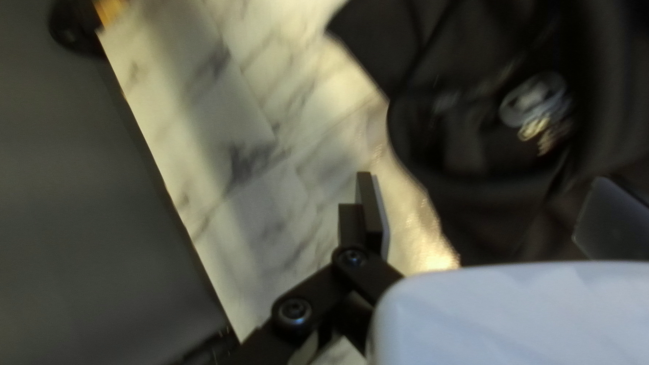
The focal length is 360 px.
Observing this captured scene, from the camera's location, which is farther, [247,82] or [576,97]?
[247,82]

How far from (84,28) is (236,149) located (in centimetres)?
27.7

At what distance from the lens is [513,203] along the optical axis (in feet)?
0.781

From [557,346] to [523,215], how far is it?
0.647 ft

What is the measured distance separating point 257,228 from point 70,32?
1.149 feet

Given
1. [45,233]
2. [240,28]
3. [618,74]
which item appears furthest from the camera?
[240,28]

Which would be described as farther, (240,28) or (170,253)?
(170,253)

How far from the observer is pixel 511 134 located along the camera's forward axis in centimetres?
23.9

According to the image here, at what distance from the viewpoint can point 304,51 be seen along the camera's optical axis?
0.348m

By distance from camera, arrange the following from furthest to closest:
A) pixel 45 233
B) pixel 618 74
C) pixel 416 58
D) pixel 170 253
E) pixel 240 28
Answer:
pixel 170 253 > pixel 240 28 > pixel 45 233 > pixel 416 58 > pixel 618 74

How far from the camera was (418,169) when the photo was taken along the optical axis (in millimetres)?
260

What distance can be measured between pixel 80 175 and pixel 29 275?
12.5 cm

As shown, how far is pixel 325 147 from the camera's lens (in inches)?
13.50

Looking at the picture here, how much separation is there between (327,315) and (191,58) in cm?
38.7

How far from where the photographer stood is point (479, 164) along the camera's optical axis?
0.248 m

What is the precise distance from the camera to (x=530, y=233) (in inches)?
9.56

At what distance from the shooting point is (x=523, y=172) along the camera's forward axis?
0.777 ft

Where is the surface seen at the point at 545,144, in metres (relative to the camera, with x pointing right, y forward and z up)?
(0.139, 0.231, 0.030)

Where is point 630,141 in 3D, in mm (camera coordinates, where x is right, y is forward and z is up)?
(179, 214, 29)

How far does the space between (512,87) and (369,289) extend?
210 millimetres

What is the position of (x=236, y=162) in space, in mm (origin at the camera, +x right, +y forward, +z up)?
(-94, 383, 31)

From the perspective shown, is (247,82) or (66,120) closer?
(247,82)

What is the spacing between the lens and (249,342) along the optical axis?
0.088 meters
